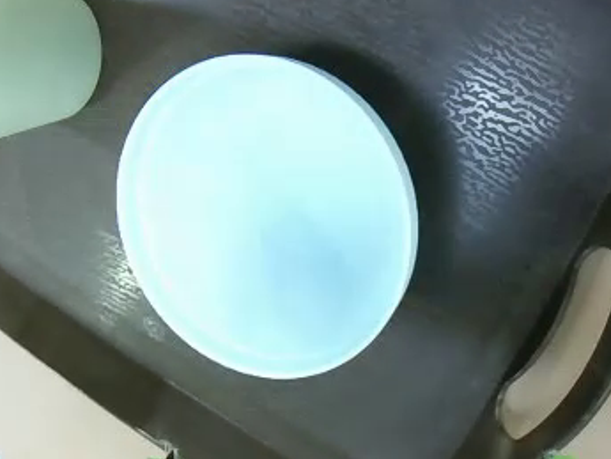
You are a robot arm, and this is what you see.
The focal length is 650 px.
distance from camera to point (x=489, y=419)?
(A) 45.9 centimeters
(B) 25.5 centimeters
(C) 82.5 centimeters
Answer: (B)
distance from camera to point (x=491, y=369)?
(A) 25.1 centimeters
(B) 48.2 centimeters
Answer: (A)
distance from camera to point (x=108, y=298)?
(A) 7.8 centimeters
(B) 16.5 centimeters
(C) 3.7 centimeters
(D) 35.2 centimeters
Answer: (D)
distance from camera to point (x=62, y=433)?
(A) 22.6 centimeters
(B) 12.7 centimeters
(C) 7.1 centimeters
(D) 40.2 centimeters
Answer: (D)
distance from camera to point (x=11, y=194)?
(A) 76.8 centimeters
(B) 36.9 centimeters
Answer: (B)
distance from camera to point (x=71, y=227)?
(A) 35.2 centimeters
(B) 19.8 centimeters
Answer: (A)
